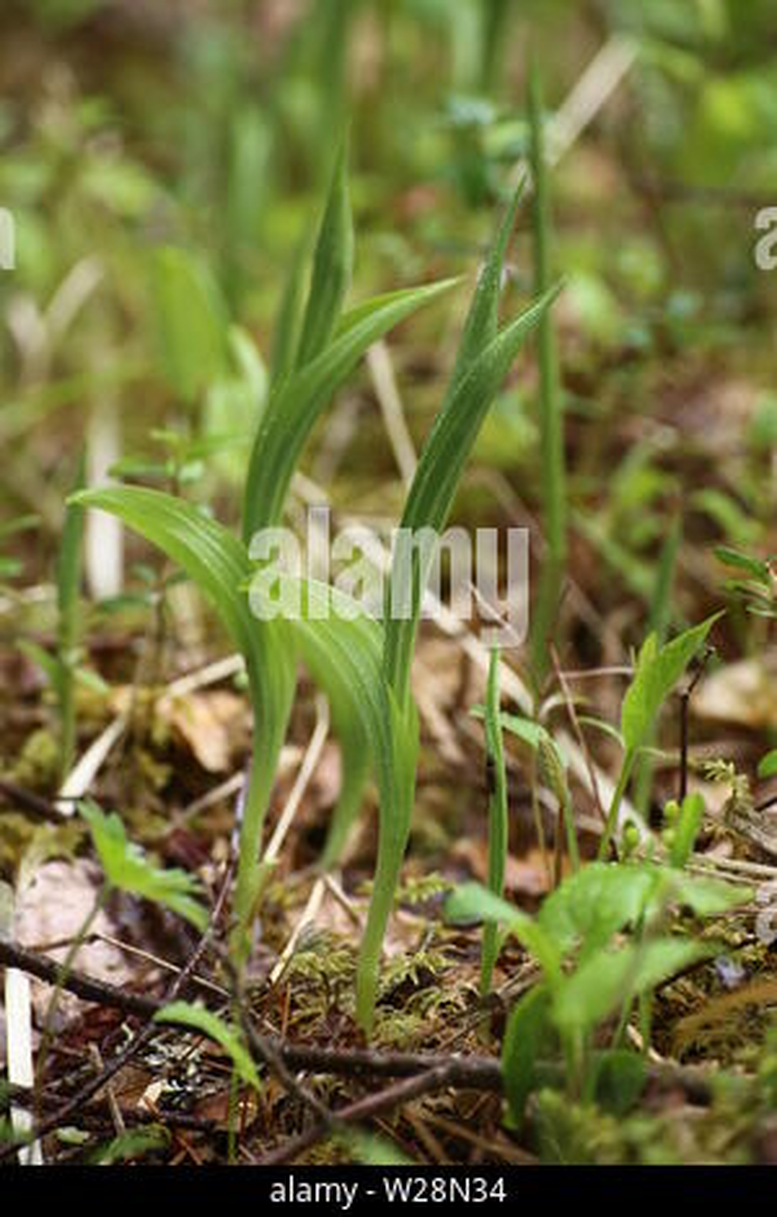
The physical width of the twig at (363, 1112) comes out to 4mm.
The longest measurement of the green grass blade at (545, 397) is around 181mm.
